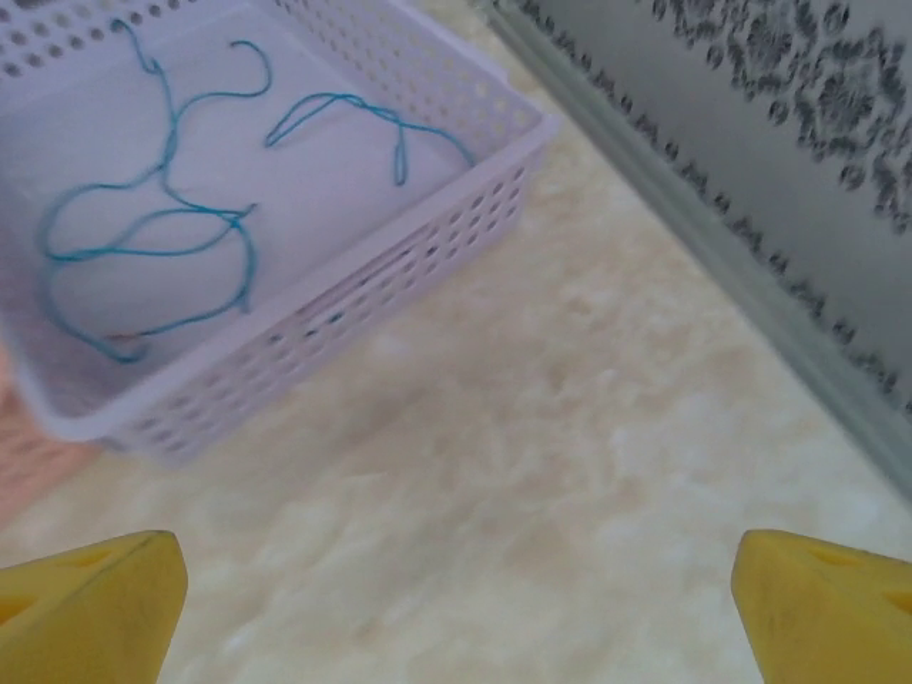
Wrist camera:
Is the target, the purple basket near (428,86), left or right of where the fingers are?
Left

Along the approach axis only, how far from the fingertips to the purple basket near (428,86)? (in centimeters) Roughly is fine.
Approximately 30 cm

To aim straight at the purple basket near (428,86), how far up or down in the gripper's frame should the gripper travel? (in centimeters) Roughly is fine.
Up 7 cm

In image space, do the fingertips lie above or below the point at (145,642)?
Above

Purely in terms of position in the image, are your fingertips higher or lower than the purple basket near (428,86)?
Lower

